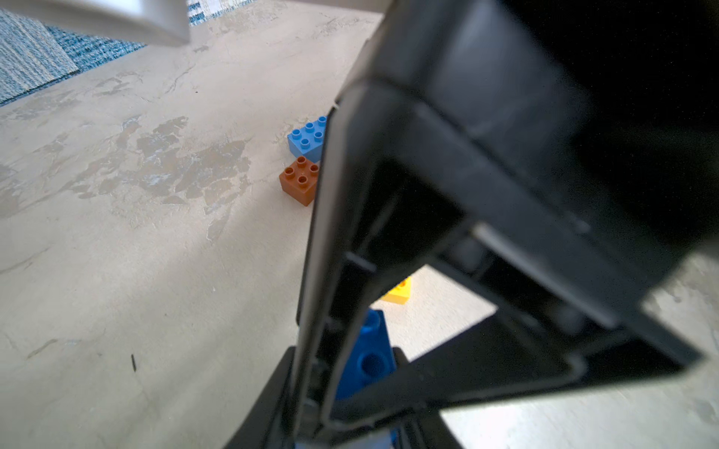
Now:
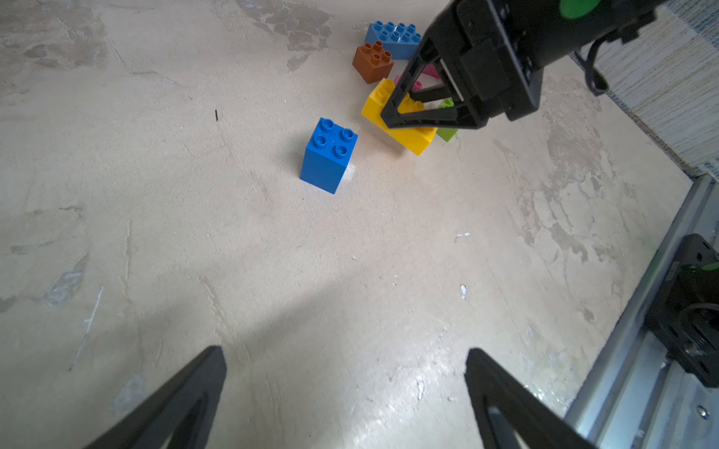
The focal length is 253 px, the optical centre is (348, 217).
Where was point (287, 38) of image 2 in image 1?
[203, 198]
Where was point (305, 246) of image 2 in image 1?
out of view
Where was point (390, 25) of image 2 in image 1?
[308, 127]
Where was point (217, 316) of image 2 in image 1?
out of view
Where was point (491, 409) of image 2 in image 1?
on the gripper
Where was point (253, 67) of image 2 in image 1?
[169, 262]
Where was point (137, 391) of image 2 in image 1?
out of view
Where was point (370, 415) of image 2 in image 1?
out of view
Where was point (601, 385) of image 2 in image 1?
out of view
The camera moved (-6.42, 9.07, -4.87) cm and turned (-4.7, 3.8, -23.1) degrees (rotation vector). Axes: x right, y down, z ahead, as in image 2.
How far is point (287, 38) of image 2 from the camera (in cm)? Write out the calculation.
In image 1: (203, 198)
Lens distortion: small, but non-square pixels can throw off triangulation
Depth ≈ 27.0 cm
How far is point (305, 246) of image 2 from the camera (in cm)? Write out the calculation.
In image 1: out of view, so can't triangulate
Depth ≈ 18.3 cm
